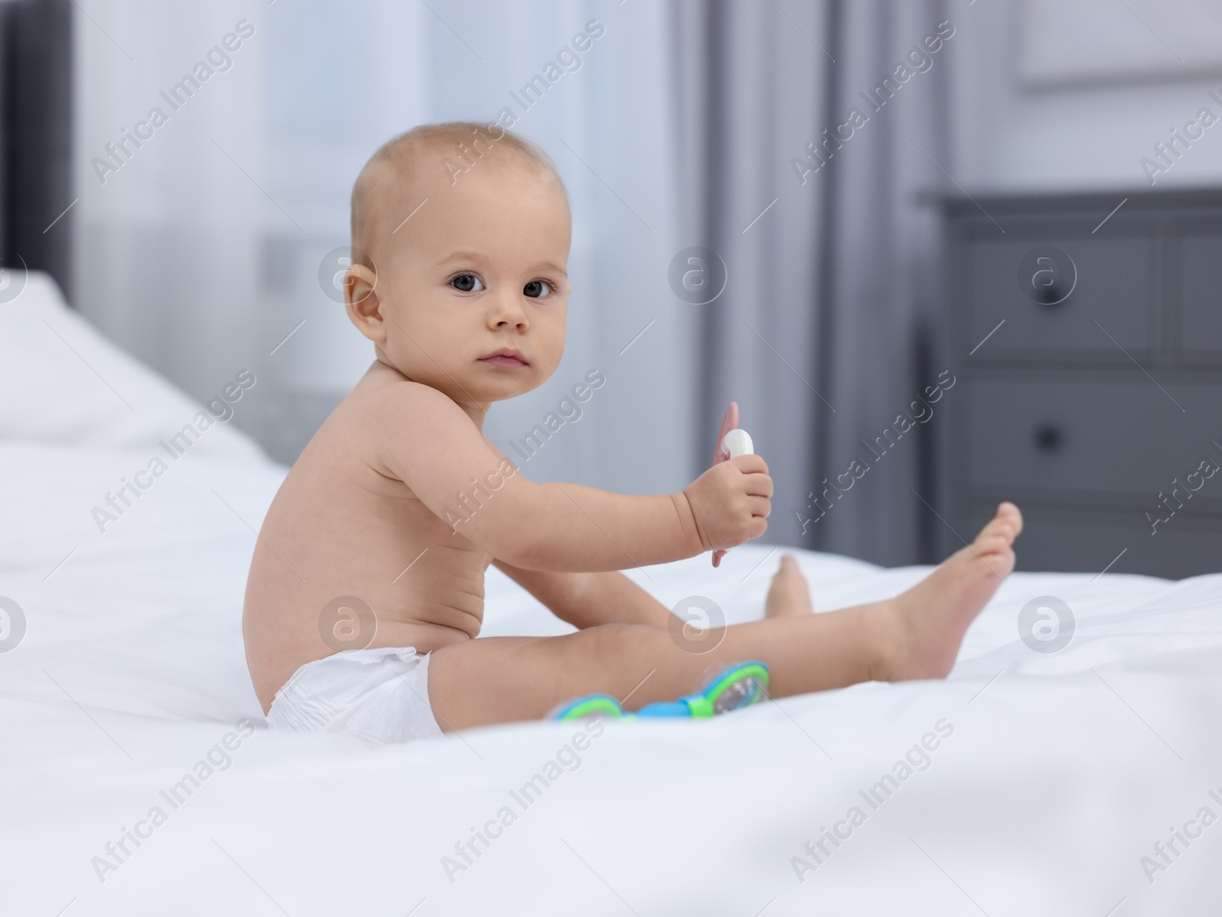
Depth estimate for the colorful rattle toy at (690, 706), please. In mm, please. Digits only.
988
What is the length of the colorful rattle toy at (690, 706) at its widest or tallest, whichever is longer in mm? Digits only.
135
